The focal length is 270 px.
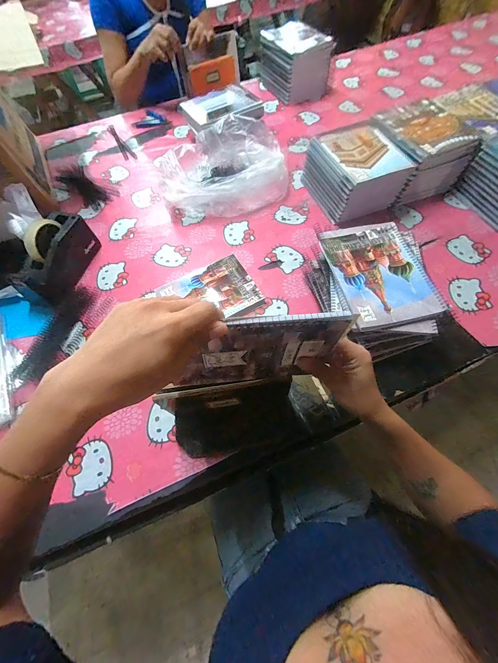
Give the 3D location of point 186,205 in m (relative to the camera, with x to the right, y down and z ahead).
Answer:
(-0.156, -0.316, 0.681)

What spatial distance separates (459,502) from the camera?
0.340 meters

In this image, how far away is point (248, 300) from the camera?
1.880 ft

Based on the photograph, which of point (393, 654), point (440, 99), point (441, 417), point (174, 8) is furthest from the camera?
point (441, 417)

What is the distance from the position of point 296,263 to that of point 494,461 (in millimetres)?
1424

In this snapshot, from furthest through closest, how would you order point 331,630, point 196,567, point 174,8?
1. point 196,567
2. point 174,8
3. point 331,630

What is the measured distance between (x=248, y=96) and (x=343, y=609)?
3.665 ft

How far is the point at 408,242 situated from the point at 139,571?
153.0 centimetres

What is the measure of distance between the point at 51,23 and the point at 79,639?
310.4 centimetres

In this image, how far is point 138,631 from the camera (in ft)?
3.482

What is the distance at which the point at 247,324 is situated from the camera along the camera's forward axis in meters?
0.256

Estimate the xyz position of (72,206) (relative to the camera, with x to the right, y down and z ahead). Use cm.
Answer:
(-49.9, -35.3, 76.9)

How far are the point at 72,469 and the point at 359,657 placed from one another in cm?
46.0

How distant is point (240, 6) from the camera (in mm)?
1617

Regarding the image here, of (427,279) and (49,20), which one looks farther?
(49,20)

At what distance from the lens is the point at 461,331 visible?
52.0cm

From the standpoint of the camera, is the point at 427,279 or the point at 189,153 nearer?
the point at 427,279

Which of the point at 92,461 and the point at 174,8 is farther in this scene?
the point at 174,8

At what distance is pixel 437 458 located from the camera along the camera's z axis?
367mm

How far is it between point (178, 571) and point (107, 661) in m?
0.359

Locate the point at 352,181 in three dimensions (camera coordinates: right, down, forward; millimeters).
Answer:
(219, -316, 574)

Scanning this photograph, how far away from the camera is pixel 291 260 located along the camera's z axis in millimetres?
630

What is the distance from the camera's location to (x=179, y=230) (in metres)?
0.705
